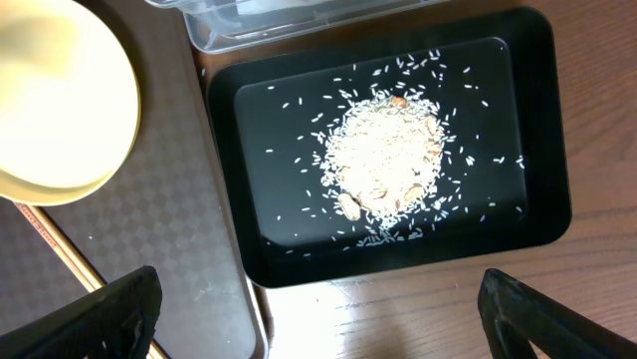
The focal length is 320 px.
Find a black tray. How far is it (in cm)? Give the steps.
Pixel: (499, 43)
Opposite edges: (227, 186), (560, 120)
Span in the image = √((560 - 227)² + (186 - 120)²) = 339 px
Physical span ≈ 27.8 cm
Depth = focal length × physical span / span in the image = 320 × 27.8 / 339 = 26.2 cm
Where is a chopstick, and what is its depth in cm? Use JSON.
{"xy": [34, 214], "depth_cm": 31.2}
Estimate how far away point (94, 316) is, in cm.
6.9
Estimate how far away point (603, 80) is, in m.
0.28
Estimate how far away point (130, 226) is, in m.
0.31
